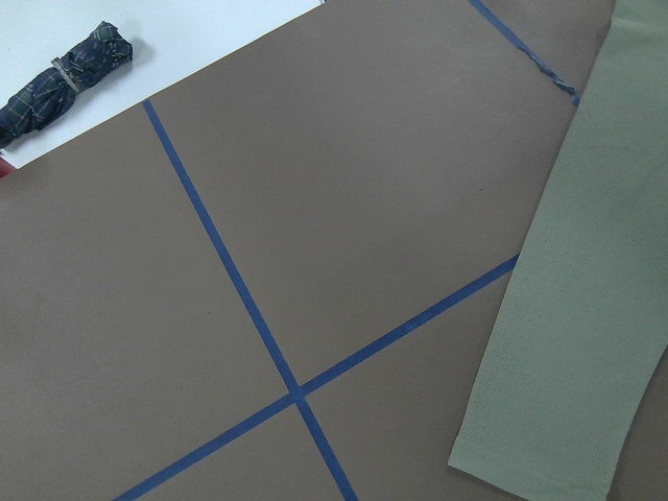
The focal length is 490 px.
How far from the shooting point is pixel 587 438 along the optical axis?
1.302 feet

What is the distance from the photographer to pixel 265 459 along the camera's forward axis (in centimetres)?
42.2

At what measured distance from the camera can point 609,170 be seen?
481 millimetres

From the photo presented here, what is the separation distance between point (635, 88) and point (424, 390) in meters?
0.388

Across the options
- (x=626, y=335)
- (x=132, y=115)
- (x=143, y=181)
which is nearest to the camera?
(x=626, y=335)

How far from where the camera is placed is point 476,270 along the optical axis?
18.11 inches

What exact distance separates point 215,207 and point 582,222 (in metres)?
0.371

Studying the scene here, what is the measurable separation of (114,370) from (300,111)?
1.102 ft

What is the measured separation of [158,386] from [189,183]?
0.218 metres

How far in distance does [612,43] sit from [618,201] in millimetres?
196

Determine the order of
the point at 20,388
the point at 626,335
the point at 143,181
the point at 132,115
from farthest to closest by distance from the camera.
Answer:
1. the point at 132,115
2. the point at 143,181
3. the point at 20,388
4. the point at 626,335

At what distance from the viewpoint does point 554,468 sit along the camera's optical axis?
0.392 metres

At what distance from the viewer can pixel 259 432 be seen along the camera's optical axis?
431 mm

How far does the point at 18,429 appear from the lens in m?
0.460

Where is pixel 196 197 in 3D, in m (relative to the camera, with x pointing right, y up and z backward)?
(-0.150, 0.061, -0.529)

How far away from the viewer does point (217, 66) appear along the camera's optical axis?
593mm

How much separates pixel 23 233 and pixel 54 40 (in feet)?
1.378

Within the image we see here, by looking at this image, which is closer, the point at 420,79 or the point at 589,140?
the point at 589,140

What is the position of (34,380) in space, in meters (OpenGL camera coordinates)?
(-0.295, -0.125, -0.476)

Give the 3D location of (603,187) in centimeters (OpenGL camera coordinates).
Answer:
(26.4, 6.5, -47.5)

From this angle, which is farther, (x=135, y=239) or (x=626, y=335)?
(x=135, y=239)

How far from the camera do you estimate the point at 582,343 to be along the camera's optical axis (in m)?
0.424

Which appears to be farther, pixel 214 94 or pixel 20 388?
pixel 214 94
